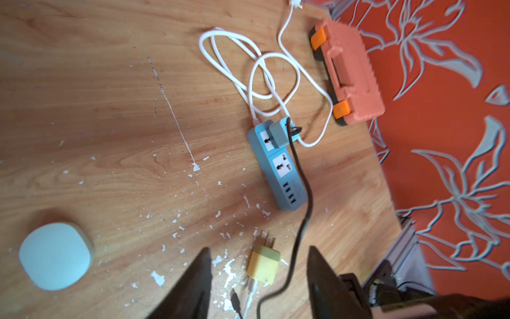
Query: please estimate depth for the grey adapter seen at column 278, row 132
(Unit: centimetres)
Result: around 29.4 cm
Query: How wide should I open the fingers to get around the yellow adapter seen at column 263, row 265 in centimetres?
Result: around 4.7 cm
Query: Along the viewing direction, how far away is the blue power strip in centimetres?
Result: around 32.3 cm
